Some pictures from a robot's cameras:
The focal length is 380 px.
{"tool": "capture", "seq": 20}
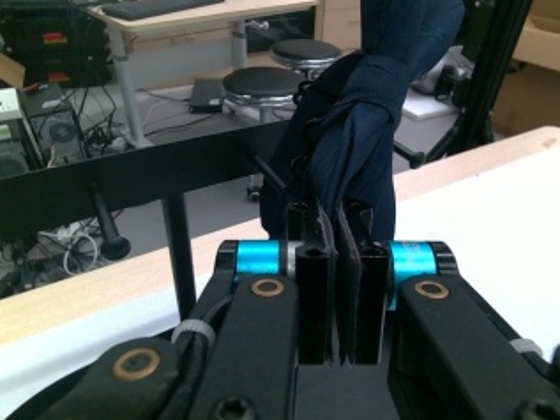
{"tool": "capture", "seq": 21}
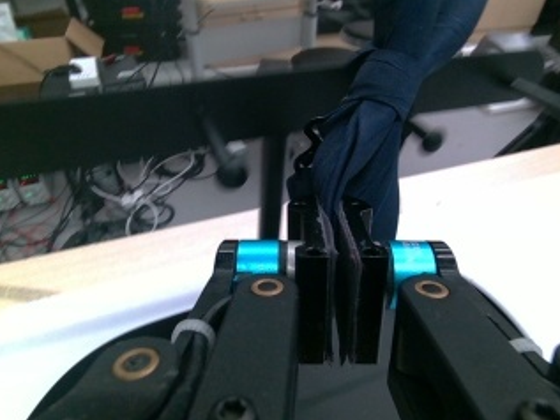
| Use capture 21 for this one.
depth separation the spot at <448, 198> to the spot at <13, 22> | 58.8 in |
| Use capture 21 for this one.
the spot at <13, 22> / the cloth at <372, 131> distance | 96.1 in |
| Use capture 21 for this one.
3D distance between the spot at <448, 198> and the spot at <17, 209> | 60.7 in |
